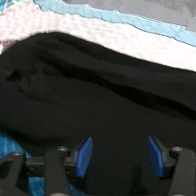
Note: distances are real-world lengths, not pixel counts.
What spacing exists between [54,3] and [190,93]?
67.1 cm

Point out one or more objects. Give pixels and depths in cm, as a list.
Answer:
- bed (150, 44): 43.7 cm
- pants (123, 107): 26.2 cm

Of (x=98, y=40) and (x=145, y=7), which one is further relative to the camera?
(x=145, y=7)

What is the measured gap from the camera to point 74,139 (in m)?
0.215

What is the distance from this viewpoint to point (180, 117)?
245 millimetres

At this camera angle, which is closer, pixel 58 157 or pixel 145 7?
pixel 58 157

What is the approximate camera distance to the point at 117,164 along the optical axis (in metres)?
0.199

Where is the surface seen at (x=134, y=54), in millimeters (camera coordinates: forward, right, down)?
(401, 72, -88)

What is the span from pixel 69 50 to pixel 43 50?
4.4cm

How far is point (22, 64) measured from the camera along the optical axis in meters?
0.306

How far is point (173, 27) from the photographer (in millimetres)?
519

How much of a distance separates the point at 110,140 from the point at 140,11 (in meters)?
0.525

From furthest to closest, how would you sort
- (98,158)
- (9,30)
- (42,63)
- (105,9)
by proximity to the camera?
1. (105,9)
2. (9,30)
3. (42,63)
4. (98,158)

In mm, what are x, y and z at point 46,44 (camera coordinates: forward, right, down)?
(338, -90, -92)

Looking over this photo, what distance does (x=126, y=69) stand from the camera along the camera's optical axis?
0.303 m

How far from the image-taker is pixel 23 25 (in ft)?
1.895

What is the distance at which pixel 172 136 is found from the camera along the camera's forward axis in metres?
0.224

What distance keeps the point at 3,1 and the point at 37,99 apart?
24.36 inches
